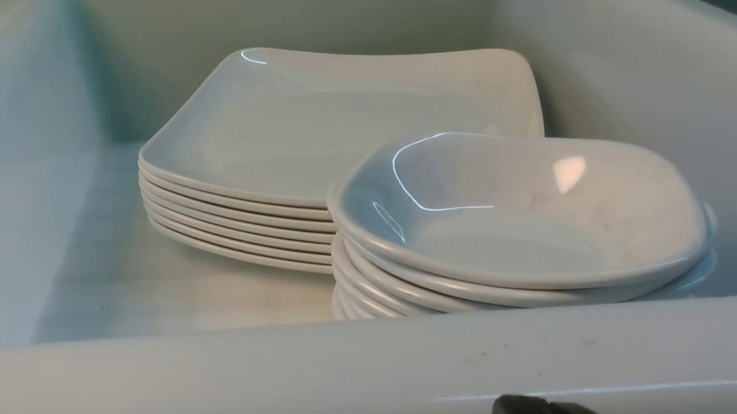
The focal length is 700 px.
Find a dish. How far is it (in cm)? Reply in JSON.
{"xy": [586, 220], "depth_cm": 28.3}
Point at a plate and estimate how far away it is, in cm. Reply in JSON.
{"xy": [287, 115], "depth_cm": 49.5}
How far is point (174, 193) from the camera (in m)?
0.398
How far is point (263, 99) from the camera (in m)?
0.511
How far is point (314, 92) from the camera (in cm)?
51.8
